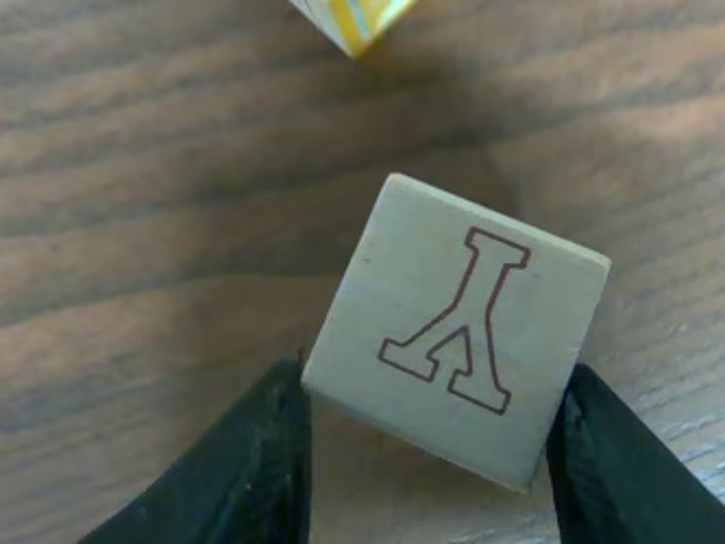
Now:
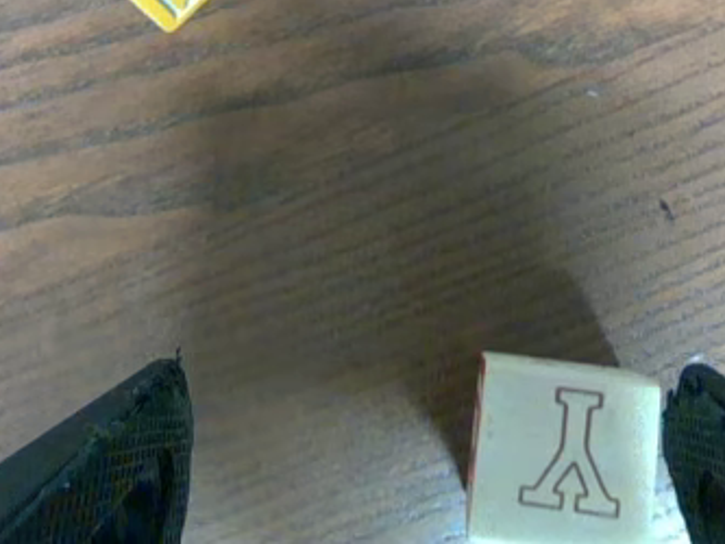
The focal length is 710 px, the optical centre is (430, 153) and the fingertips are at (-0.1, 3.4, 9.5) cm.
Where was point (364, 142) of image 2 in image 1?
[590, 193]
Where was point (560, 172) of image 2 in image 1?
out of view
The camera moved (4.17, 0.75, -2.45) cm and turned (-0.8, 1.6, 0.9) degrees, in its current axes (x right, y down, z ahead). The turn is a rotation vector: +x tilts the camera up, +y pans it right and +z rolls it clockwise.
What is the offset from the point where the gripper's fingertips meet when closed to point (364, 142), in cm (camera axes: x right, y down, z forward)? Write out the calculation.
In image 1: (590, 193)
Lens distortion: small
Without the rotation = (590, 193) rotated by (0.8, -1.6, -0.9) degrees = (570, 181)
Parallax in x = 570 - 364 = 206 px
Pixels from centre = 570 - 430 = 140 px
Depth = (focal length × move right - pixels from centre × move ahead) / parallax = (710 × 4.17 - 140 × (-2.45)) / 206 = (2960.7 - (-343)) / 206 = 3303.7 / 206 = 16.0 cm
Right of the camera = (x - centre x) × depth / focal length = (364 - 430) × 16.0 / 710 = -1.5 cm
Down from the camera = (y - centre y) × depth / focal length = (142 - 153) × 16.0 / 710 = -0.2 cm
Offset = (right, down, depth) - fingertips = (-1.5, -0.2, 16.0) - (-0.1, 3.4, 9.5) = (-1.4, -3.6, 6.5) cm
Would the fingertips close on that exact spot? no
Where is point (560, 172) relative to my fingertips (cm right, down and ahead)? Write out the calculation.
In image 1: out of view, so can't triangulate
Depth by eye ≈ 15.7 cm
Right of the camera = (x - centre x) × depth / focal length = (560 - 430) × 15.7 / 710 = 2.9 cm
Down from the camera = (y - centre y) × depth / focal length = (172 - 153) × 15.7 / 710 = 0.4 cm
Offset = (right, down, depth) - fingertips = (2.9, 0.4, 15.7) - (-0.1, 3.4, 9.5) = (3.0, -3.0, 6.2) cm
Would the fingertips close on that exact spot? no
